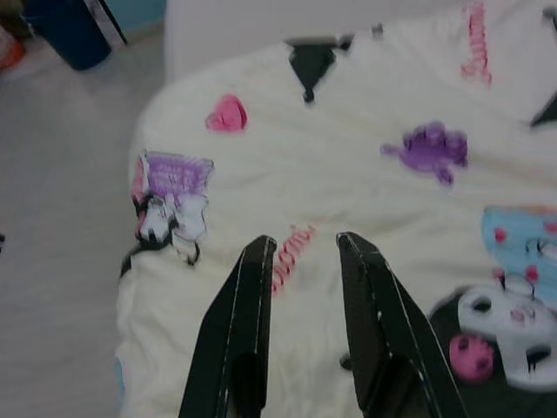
At what distance from the camera does the point at (334, 99) appear? [cm] Digits only.
52.9
Looking at this photo, what's the depth of the point at (179, 18)? [cm] Digits only.
85.0
Tell me: the point at (250, 110) or the point at (300, 319), which is nearer the camera?
point at (300, 319)
How far off is the point at (137, 255) from whoever took this picture? [cm] Digits only.
48.1
the camera and the point at (450, 191) less than 28 cm apart? Answer yes or no.
no
From the camera, how far is the point at (278, 276)? [cm] Digits only.
39.8
